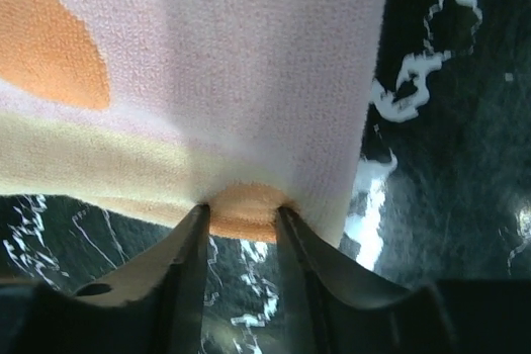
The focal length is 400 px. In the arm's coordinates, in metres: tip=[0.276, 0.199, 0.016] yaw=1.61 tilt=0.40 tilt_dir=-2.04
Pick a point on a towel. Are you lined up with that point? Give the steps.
Towel: at (145, 67)
Going straight down, the gripper lands at: (242, 213)
Offset right in the image ≈ -0.030 m
Offset up in the image ≈ 0.056 m
Image right, in the arm's axes = (cos(yaw), sin(yaw)) = (cos(1.61), sin(1.61)) = (-0.039, 0.999)
Image up, in the arm's axes = (-sin(yaw), cos(yaw)) = (-0.999, -0.039)
Move = offset right × image right + offset up × image up = -0.030 × (-0.039, 0.999) + 0.056 × (-0.999, -0.039) = (-0.055, -0.032) m
Goal = tip + move = (0.276, 0.199) + (-0.055, -0.032) = (0.221, 0.167) m
Distance to move = √((-0.055)² + (-0.032)²) = 0.064 m
Lined up (within 0.02 m)? 0.064 ≥ 0.02, so no
